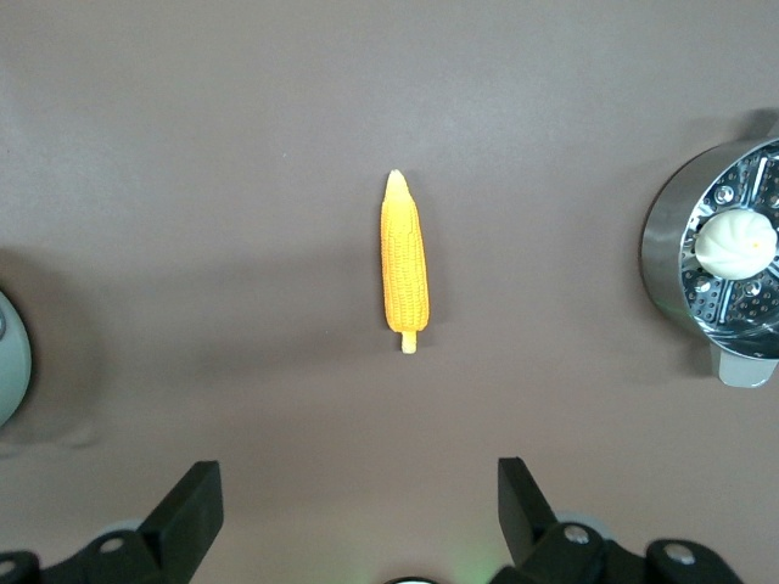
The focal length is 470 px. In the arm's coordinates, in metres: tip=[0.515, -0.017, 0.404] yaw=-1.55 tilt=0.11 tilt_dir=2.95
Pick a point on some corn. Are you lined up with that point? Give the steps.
Corn: at (404, 273)
Going straight down, the gripper lands at: (387, 274)
Gap right in the image ≈ 0.019 m
Gap up in the image ≈ 0.003 m
Image right, in the arm's axes = (cos(yaw), sin(yaw)) = (cos(-1.55), sin(-1.55)) = (0.021, -1.000)
Image up, in the arm's axes = (-sin(yaw), cos(yaw)) = (1.000, 0.021)
Move = gap right · image right + gap up · image up = 0.019 · (0.021, -1.000) + 0.003 · (1.000, 0.021) = (0.003, -0.019) m
New position = tip + move = (0.515, -0.017) + (0.003, -0.019) = (0.518, -0.036) m
Length of the move = √(0.003² + (-0.019)²) = 0.019 m
Lined up (within 0.02 m)? 0.019 < 0.02, so yes
